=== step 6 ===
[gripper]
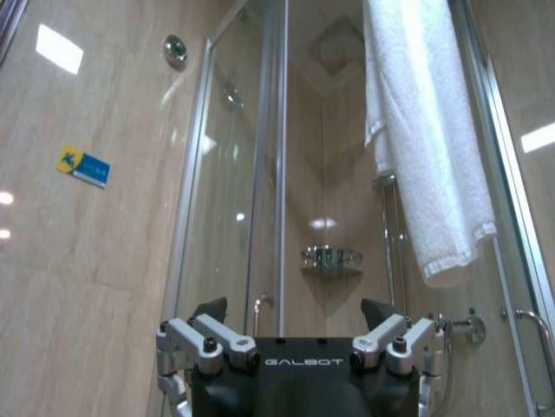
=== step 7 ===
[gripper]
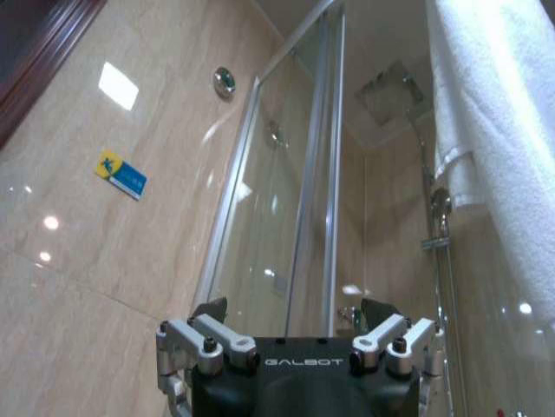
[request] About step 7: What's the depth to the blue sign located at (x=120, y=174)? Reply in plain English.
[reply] Close to 767 mm.
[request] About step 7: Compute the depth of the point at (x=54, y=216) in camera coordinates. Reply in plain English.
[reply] 648 mm.
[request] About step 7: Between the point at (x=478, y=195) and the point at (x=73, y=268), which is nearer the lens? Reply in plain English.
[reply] The point at (x=478, y=195) is in front.
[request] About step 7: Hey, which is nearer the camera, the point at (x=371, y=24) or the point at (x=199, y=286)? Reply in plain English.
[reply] Pretty sure it's the point at (x=199, y=286).
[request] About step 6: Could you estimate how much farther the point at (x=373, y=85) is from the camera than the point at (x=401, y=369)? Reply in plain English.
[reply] by 549 mm
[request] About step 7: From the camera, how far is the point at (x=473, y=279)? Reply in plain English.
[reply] Somewhere near 1064 mm.
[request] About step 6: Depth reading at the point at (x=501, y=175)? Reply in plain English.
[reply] Roughly 695 mm.
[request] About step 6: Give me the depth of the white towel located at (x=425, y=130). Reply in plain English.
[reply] The white towel located at (x=425, y=130) sits about 520 mm away.
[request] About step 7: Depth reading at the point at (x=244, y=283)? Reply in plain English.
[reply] 755 mm.
